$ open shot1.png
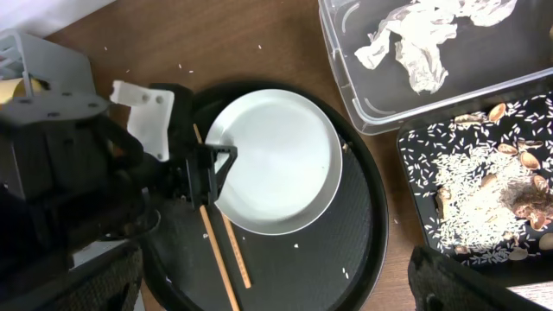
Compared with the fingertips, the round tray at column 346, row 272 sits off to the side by 0.089m right.
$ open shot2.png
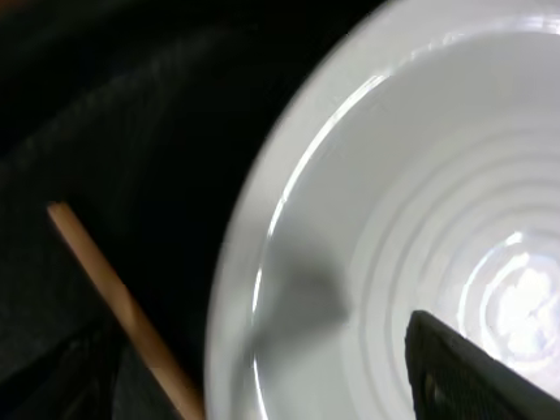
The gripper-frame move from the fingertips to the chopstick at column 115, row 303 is 0.035m left, 0.003m up and 0.007m forward.
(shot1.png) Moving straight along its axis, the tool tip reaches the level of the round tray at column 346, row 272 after 0.184m.
